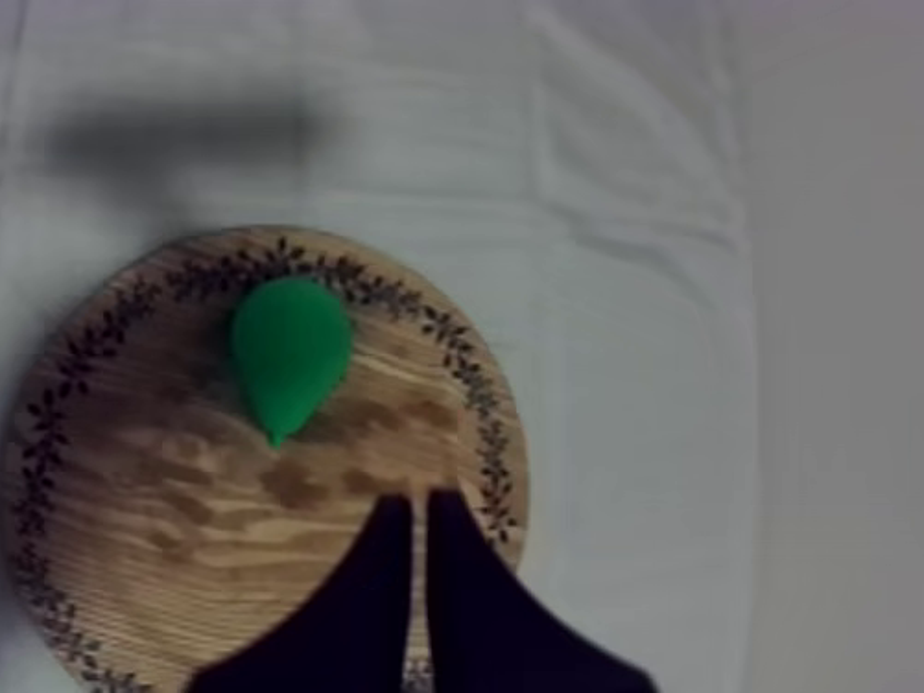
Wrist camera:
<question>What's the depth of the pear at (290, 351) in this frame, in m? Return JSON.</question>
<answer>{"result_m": 0.335}</answer>
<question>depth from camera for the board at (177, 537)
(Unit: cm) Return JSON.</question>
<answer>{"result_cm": 35.5}</answer>
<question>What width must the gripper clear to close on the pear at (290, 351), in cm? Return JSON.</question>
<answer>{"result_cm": 6.4}</answer>
